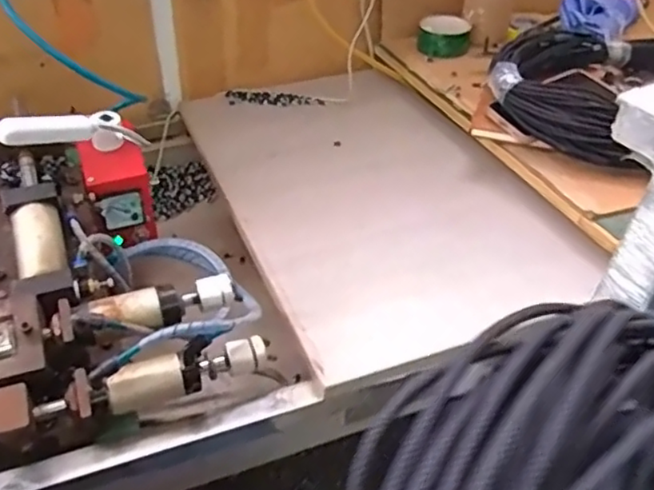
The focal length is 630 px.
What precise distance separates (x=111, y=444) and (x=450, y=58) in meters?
0.75

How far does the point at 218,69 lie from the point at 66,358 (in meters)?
0.60

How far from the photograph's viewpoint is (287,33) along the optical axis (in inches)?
39.19

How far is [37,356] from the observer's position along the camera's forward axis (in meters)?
0.50

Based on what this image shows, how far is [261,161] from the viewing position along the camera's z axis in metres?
0.85

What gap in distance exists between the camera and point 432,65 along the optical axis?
97.1 cm

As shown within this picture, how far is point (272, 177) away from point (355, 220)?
5.32 inches

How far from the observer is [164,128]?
0.98 meters

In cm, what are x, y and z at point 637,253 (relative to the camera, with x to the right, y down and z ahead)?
(26.6, 0.6, 56.1)

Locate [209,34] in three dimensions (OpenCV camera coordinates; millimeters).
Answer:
(-188, -335, 977)

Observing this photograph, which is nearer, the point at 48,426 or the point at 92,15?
the point at 48,426

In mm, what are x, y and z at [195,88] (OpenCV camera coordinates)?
(-218, -259, 1020)

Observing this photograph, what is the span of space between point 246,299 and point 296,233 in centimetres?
15.2

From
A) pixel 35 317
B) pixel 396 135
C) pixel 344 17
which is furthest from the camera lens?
pixel 344 17

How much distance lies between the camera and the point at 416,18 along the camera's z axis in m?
1.03

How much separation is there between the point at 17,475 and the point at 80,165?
33.9 centimetres

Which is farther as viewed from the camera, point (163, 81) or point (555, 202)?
point (163, 81)

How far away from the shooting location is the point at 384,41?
105.2cm

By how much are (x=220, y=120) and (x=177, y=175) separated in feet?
0.38

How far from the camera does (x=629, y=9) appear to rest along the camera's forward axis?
3.391ft

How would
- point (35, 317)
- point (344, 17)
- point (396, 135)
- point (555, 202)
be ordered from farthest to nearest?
point (344, 17) > point (396, 135) > point (555, 202) > point (35, 317)

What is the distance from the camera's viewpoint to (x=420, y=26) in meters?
1.03
